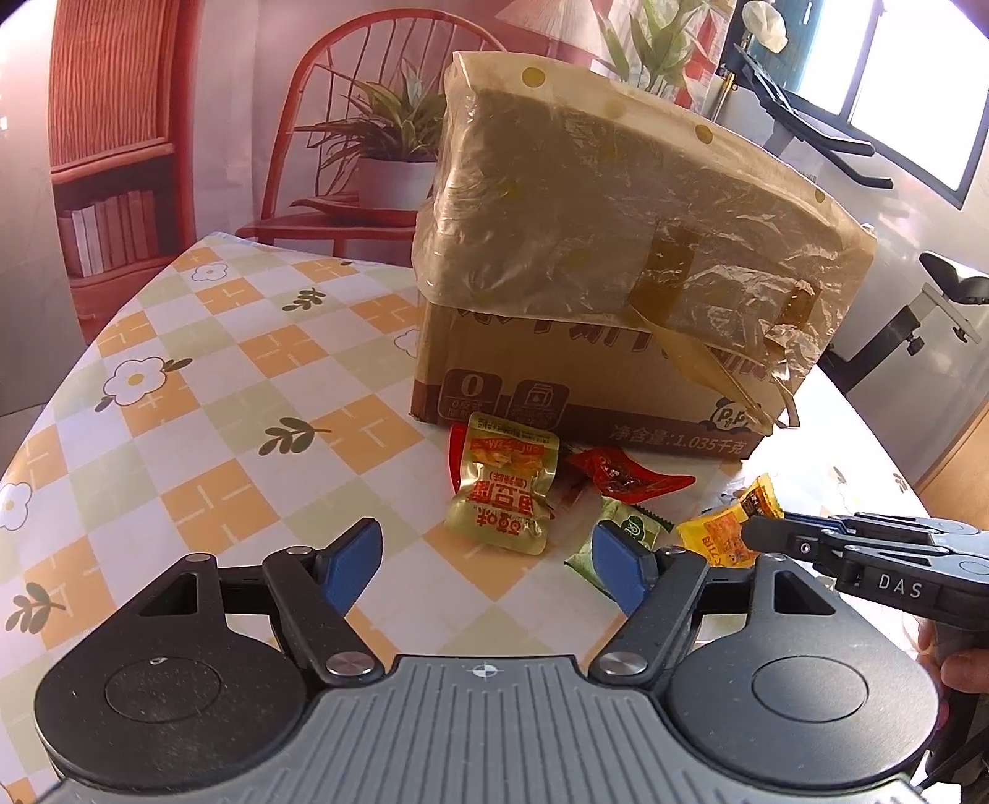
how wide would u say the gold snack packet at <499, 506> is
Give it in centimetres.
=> about 5.1 cm
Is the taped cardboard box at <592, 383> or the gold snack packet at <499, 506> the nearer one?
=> the gold snack packet
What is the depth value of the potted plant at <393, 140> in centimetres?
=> about 59.1 cm
